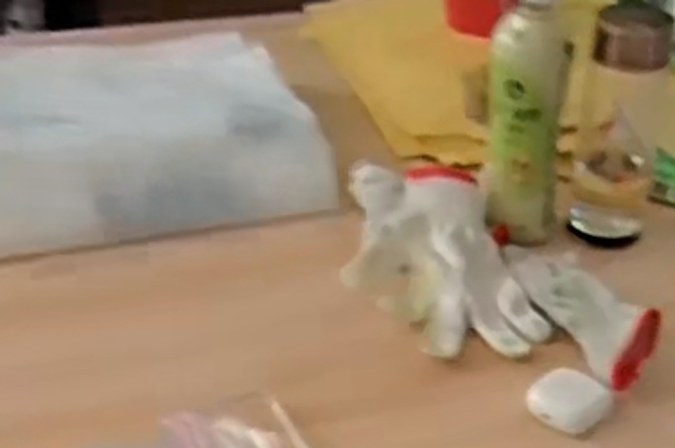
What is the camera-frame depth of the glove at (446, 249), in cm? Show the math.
Opposite edges: (359, 162), (458, 355)
Actual size across the view: about 16.8 cm
Size in pixels = sqrt((458 - 359)^2 + (355 - 162)^2) = 217 px
Focal length: about 1090 px
Depth = focal length * actual size / size in pixels = 1090 * 16.8 / 217 = 84.4 cm
